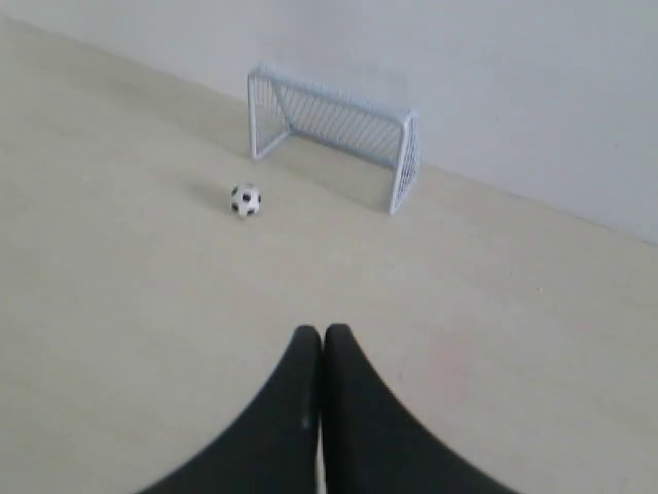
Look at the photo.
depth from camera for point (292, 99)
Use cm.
About 68.5 centimetres.
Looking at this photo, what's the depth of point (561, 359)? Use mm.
Close to 470 millimetres.
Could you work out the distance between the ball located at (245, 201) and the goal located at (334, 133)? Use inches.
6.9 inches or so.
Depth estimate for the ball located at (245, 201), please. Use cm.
58.8 centimetres.
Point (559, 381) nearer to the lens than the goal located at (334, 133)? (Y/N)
Y
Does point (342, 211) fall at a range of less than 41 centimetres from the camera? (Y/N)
N
